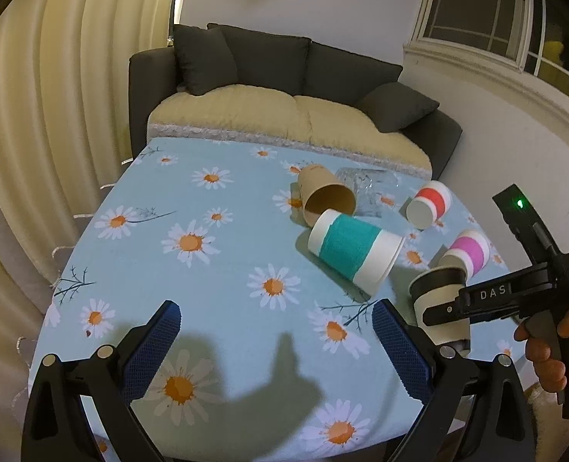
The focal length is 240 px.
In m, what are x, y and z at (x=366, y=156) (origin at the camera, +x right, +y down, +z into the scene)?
(0.300, -0.274, 0.805)

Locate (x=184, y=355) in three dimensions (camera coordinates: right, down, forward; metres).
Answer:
(-0.081, 0.101, 0.162)

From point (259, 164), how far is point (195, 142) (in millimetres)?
147

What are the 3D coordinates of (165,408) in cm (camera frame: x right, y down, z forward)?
(-9.0, 13.5, 12.4)

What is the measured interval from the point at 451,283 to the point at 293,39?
4.170ft

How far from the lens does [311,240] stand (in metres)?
0.251

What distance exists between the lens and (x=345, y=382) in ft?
0.559

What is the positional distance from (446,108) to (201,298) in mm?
1248

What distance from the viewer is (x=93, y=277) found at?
182 mm

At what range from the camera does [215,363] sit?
16.4 centimetres

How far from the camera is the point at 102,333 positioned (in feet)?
0.484

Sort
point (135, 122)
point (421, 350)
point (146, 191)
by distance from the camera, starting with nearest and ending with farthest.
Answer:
1. point (421, 350)
2. point (146, 191)
3. point (135, 122)

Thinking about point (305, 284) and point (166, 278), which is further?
point (305, 284)

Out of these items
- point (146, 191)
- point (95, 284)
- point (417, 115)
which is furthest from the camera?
point (417, 115)

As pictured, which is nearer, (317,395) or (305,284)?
(317,395)

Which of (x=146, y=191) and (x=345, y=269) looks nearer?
(x=345, y=269)

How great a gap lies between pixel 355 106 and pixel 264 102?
0.566 meters

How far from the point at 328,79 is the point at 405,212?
1005 mm

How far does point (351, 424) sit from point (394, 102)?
3.761ft

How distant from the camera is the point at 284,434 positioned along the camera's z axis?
5.13 inches

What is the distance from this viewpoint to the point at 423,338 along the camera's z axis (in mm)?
74

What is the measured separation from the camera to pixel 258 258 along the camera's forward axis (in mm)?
254

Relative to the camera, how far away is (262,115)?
745mm
